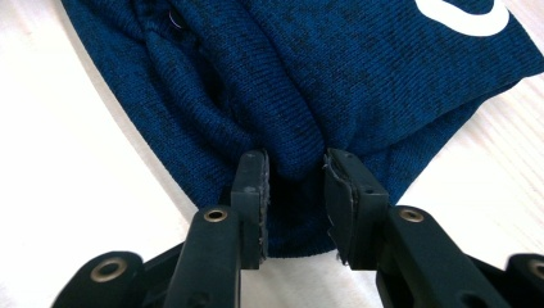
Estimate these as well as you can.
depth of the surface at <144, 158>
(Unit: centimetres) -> 11.9 centimetres
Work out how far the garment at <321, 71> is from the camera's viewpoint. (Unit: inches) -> 4.2 inches
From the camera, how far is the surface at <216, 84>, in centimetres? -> 11.8 centimetres
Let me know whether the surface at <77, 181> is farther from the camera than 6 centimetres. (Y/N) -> Y
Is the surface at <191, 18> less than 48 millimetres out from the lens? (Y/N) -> N
